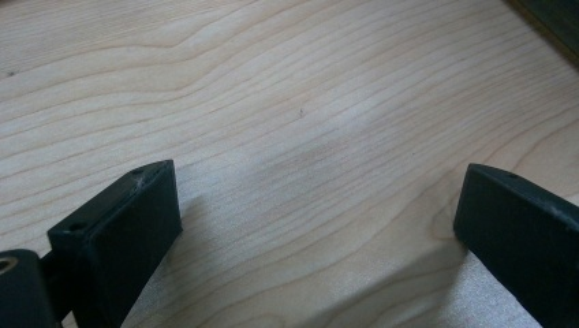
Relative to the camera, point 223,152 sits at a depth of 4.3 inches.
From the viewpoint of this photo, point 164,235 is 3.1 inches away.
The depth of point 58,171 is 4.1 inches.
